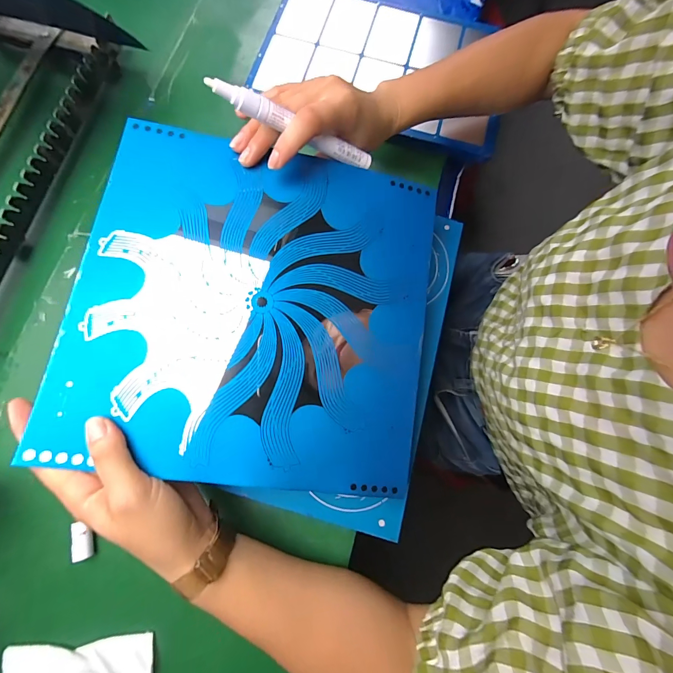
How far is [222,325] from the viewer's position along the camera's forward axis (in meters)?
0.248

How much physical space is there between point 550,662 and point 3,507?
1.459ft

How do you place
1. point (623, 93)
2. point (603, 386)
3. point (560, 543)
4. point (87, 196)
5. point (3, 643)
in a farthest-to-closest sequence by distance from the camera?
point (87, 196) → point (3, 643) → point (623, 93) → point (560, 543) → point (603, 386)

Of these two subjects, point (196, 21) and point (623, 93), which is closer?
point (623, 93)

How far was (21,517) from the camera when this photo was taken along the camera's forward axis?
31.9 centimetres

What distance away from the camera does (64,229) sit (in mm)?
363

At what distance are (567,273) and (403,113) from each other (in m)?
0.198

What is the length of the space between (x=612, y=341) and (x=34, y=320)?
49.5 centimetres

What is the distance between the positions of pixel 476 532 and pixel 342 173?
62.5 centimetres

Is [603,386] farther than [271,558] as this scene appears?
No

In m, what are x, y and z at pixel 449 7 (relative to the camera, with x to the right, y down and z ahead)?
(0.154, -0.451, 0.457)

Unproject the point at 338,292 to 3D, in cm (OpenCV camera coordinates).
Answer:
(0.1, -3.5, 26.7)

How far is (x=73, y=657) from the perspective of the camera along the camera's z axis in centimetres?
28.4

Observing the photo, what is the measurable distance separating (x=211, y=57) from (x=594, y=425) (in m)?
0.585

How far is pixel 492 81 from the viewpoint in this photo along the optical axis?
1.039 ft

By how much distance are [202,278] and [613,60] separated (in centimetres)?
34.9

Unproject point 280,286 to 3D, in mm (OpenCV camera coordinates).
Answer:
(-43, -39, 258)

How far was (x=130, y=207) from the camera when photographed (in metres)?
0.251

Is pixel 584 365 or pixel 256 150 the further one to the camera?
pixel 256 150

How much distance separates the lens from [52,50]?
40.5 centimetres

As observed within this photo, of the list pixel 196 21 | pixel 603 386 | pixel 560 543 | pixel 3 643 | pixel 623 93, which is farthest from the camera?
pixel 196 21

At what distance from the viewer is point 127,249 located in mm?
247

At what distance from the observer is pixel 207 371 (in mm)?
241
